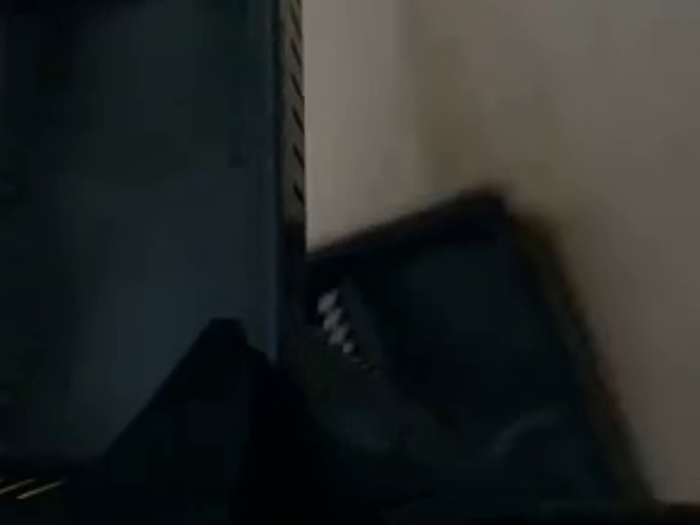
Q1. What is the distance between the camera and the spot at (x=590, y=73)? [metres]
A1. ~0.270 metres

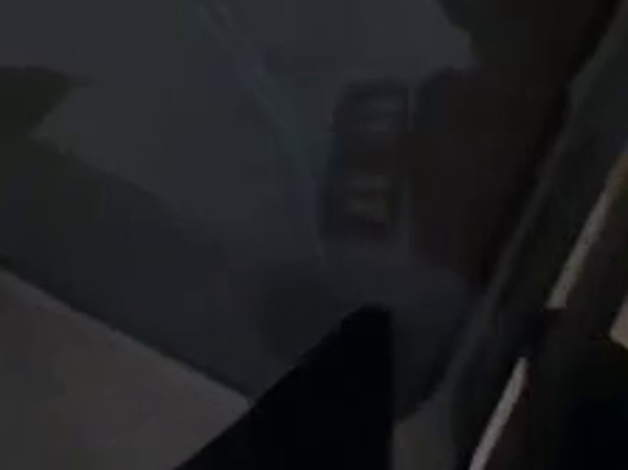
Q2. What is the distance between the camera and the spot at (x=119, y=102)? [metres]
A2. ~0.168 metres

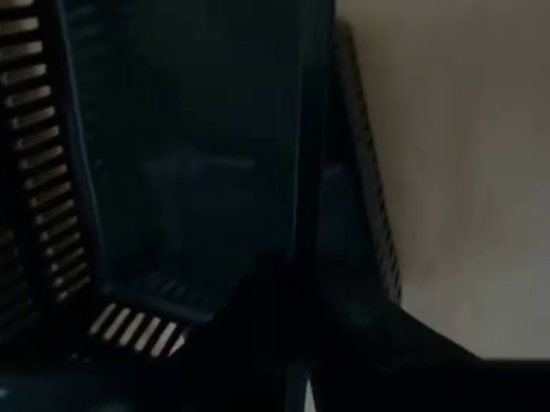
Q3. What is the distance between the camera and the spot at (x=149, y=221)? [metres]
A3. ~0.180 metres

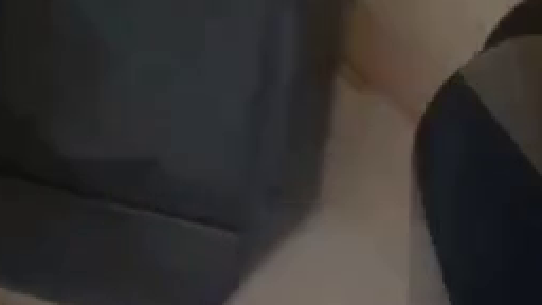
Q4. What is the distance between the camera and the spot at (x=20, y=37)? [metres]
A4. ~0.323 metres

